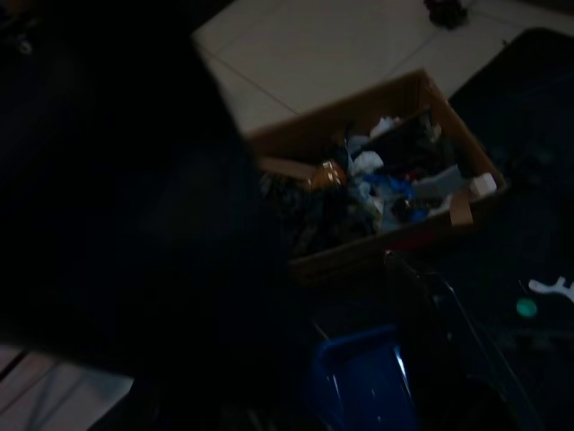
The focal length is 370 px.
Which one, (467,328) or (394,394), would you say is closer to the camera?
(467,328)

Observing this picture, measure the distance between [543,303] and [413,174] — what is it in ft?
0.868

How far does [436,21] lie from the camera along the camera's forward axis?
87.9 centimetres

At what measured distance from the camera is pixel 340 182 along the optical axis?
1.997 ft

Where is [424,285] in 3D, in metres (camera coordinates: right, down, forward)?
(0.031, 0.016, 0.082)

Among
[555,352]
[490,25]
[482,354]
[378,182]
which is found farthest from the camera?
[490,25]

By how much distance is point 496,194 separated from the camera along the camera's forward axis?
0.482 meters

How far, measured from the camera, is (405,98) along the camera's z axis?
25.14 inches

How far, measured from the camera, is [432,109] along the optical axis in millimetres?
598

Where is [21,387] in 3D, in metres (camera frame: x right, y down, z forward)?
(-0.533, 0.344, 0.712)

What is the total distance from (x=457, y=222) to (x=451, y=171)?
3.82 inches

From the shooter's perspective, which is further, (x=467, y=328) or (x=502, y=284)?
(x=502, y=284)

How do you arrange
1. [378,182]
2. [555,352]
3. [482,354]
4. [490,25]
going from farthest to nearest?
[490,25]
[378,182]
[555,352]
[482,354]

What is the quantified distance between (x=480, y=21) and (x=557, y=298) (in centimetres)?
69.2

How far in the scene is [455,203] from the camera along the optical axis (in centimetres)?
49.5

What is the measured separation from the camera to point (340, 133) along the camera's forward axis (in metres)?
0.671

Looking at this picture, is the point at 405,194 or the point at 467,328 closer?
the point at 467,328

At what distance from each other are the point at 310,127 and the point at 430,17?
0.504 metres

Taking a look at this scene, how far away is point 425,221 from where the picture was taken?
49.9 centimetres

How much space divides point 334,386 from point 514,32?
847 mm

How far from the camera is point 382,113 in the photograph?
0.662 meters

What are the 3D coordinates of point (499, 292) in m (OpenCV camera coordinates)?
(0.315, 0.116, 0.536)

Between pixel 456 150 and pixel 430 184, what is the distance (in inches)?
2.63
